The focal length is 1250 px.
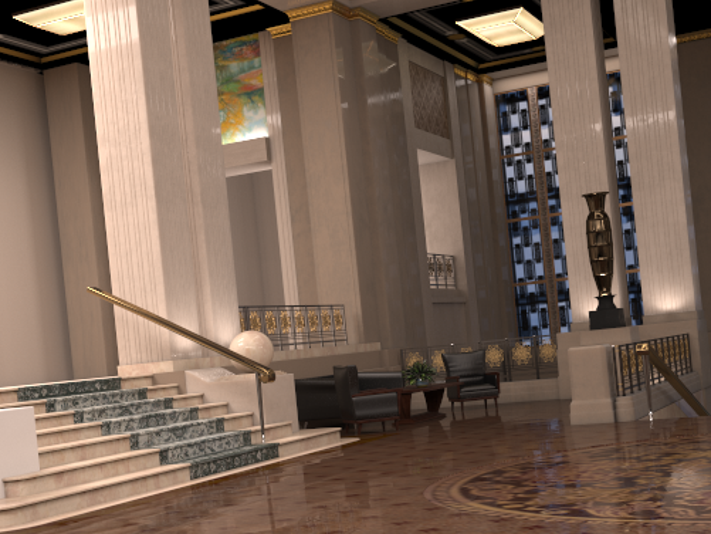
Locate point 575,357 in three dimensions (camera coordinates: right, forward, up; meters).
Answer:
(2.29, 13.32, -0.95)

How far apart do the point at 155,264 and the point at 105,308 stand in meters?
7.50

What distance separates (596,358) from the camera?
43.4 ft

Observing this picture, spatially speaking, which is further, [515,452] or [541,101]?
[541,101]

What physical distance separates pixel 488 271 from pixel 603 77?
7.15 metres

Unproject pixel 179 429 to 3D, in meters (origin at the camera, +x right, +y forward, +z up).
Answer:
(-1.71, 11.99, -1.58)

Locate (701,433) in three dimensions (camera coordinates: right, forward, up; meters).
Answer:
(2.96, 10.96, -1.44)

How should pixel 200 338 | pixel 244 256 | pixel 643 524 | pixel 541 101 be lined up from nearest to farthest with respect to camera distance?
pixel 643 524, pixel 200 338, pixel 541 101, pixel 244 256

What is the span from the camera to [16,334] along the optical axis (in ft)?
66.4

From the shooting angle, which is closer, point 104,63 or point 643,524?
point 643,524

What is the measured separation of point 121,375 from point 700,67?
1486 centimetres

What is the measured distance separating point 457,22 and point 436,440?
11.1 metres

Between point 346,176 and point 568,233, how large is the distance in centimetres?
341

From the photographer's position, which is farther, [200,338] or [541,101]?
[541,101]

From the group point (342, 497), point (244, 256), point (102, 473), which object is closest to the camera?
point (342, 497)

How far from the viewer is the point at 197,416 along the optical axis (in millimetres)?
12927

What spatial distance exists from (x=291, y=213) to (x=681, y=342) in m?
6.59

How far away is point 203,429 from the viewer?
12418 millimetres

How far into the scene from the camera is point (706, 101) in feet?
80.8

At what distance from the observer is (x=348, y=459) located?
11589 mm

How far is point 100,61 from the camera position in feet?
46.9

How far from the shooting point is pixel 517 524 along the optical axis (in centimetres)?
665

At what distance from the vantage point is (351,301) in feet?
63.2
